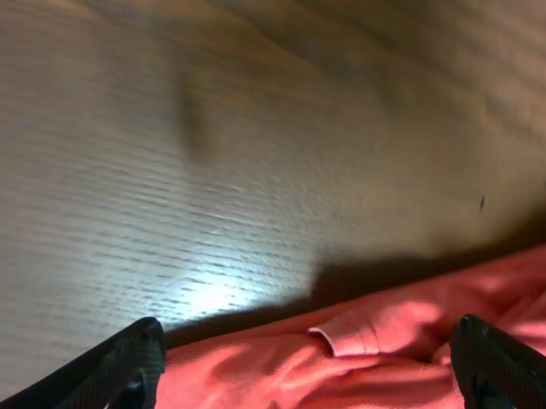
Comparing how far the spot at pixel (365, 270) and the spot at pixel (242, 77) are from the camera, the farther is the spot at pixel (365, 270).
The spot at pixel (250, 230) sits 16.5 cm from the camera.
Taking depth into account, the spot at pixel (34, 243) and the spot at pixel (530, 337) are 21.8 cm apart.
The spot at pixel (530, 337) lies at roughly 15.7 cm from the camera.
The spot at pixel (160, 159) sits 15.4 cm from the camera.
